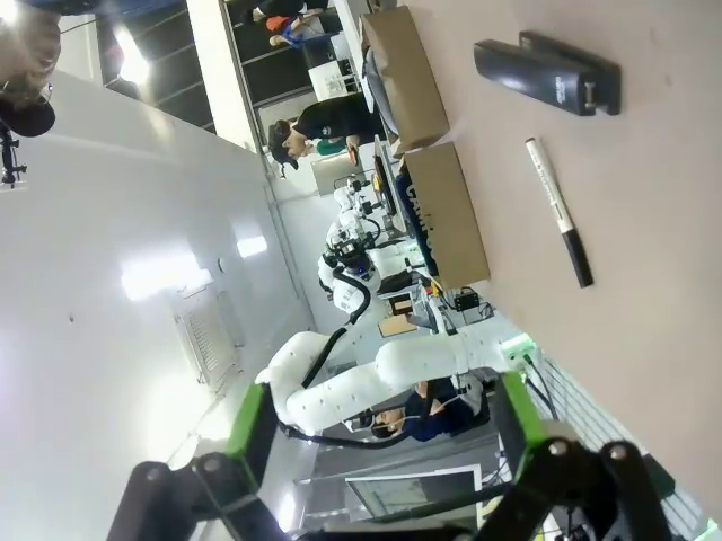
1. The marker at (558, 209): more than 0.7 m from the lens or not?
no
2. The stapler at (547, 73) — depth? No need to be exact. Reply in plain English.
From the lens, the stapler at (547, 73) is about 0.2 m away.
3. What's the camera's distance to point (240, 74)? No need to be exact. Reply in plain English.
From where the picture was taken, point (240, 74) is about 5.3 m away.
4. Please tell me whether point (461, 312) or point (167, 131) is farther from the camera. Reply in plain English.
Of the two, point (461, 312) and point (167, 131), the farther is point (167, 131).
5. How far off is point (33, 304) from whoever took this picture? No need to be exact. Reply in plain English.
The photo places point (33, 304) at a depth of 1.5 m.
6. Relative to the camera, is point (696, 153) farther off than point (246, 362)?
no
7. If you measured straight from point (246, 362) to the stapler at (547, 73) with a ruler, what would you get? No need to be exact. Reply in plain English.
The real-world distance between point (246, 362) and the stapler at (547, 73) is approximately 3.7 m.
